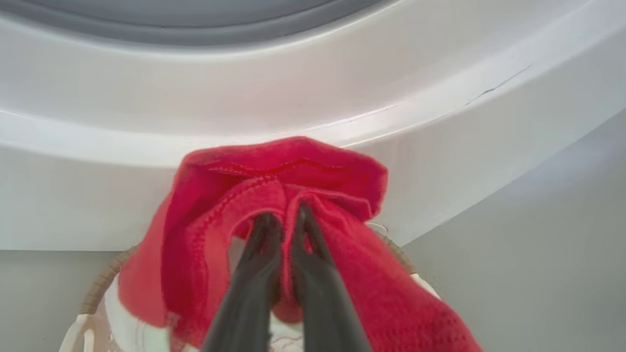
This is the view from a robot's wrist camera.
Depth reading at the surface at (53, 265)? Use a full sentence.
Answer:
The surface at (53, 265) sits 32.2 cm from the camera.
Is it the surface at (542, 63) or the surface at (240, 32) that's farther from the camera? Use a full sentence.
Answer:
Checking the surface at (542, 63) against the surface at (240, 32), the farther from the camera turns out to be the surface at (542, 63).
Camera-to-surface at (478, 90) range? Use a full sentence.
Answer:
Relative to the camera, the surface at (478, 90) sits at a depth of 17.1 cm.
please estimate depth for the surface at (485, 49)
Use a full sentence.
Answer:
Looking through the camera, the surface at (485, 49) is about 16.0 cm away.
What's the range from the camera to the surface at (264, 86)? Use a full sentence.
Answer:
The range from the camera to the surface at (264, 86) is 16.8 cm.
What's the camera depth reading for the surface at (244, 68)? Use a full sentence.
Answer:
The surface at (244, 68) appears at a camera distance of 15.6 cm.
